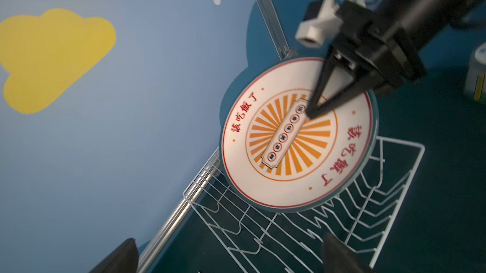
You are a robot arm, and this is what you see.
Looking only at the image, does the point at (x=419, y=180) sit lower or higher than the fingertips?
Higher.
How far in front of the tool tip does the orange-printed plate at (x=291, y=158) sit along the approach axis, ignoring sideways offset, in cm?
Approximately 13.4 cm.
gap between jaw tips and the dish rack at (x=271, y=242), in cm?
Approximately 40.0 cm.
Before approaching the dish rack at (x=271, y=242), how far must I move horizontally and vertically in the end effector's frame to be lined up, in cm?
Right 11.1 cm / down 31.0 cm.
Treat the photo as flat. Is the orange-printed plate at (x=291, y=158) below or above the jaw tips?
Above.
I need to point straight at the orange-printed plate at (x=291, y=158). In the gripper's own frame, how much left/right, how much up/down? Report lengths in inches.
Right 3.3 in / down 1.4 in.
